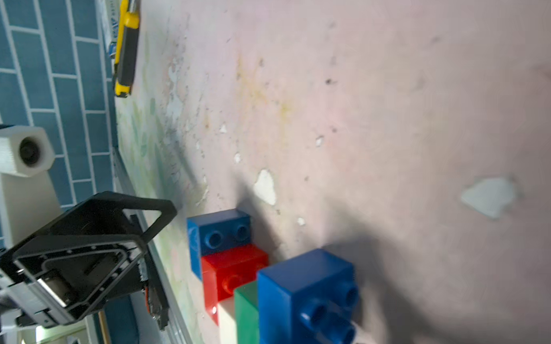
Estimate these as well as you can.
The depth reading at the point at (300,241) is five inches.
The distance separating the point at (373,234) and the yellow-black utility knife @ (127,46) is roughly thirteen inches.
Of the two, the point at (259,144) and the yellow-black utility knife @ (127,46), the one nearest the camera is the point at (259,144).
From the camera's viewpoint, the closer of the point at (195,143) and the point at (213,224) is the point at (213,224).
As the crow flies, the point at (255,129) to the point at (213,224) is two inches.
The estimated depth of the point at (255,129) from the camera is six inches.
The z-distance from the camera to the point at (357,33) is four inches.
